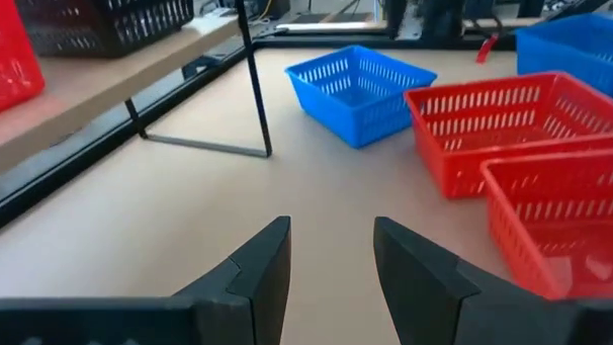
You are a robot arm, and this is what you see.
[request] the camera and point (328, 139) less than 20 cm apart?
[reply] No.
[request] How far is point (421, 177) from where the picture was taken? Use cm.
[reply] 30.8 cm from the camera.
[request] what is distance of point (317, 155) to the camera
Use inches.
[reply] Depth: 14.1 in.
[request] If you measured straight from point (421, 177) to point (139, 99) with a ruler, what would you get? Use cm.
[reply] Roughly 43.5 cm in a straight line.
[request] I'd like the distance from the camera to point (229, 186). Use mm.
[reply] Close to 338 mm.
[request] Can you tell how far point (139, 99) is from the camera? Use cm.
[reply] The camera is 50.6 cm from point (139, 99).
